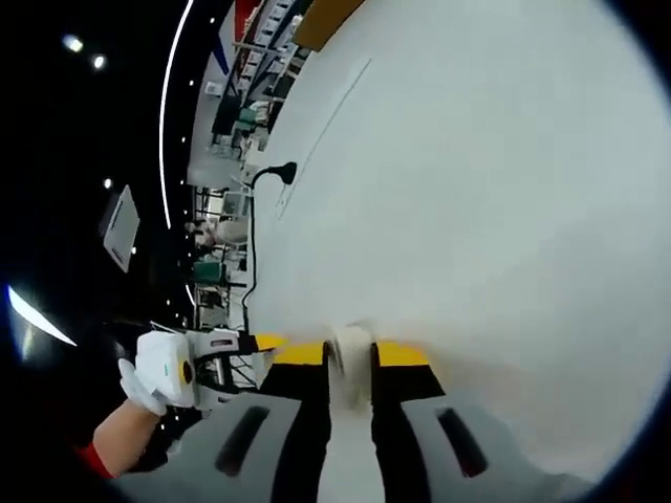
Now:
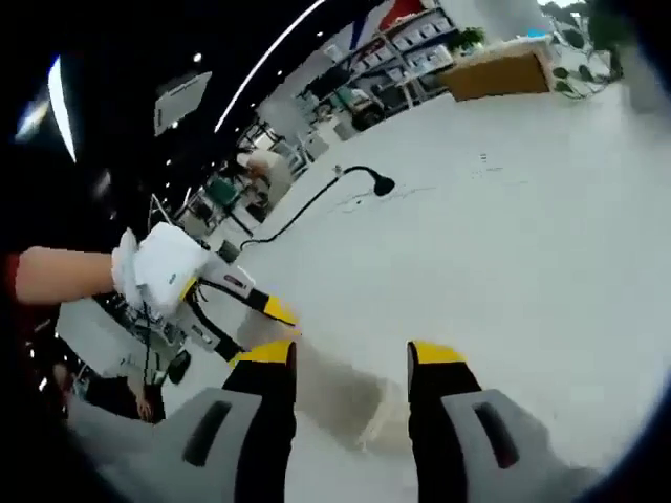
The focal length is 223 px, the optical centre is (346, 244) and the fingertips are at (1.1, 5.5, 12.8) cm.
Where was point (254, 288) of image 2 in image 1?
[244, 336]
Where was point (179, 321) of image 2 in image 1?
[203, 404]
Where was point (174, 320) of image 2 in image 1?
[198, 405]
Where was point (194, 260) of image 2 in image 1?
[171, 346]
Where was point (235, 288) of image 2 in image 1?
[226, 348]
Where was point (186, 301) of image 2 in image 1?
[197, 383]
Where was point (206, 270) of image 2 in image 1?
[194, 349]
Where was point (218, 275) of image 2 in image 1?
[205, 346]
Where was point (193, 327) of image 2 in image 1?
[219, 400]
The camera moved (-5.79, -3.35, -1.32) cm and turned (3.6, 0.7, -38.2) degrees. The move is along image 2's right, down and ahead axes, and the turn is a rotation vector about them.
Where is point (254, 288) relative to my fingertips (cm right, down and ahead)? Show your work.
Same point in image 1: (244, 336)
Lens distortion: too large to triangulate
Depth ≈ 23.1 cm
Right of the camera ≈ -10.4 cm
Down from the camera ≈ 5.0 cm
Offset = (right, down, depth) - fingertips = (-10.4, 5.0, 23.1) - (1.1, 5.5, 12.8) = (-11.5, -0.5, 10.3) cm
Between the fingers? no
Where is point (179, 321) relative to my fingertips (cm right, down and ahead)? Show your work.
Same point in image 1: (203, 404)
Lens distortion: too large to triangulate
Depth ≈ 16.8 cm
Right of the camera ≈ -16.9 cm
Down from the camera ≈ 7.8 cm
Offset = (right, down, depth) - fingertips = (-16.9, 7.8, 16.8) - (1.1, 5.5, 12.8) = (-18.0, 2.3, 4.0) cm
Between the fingers? no
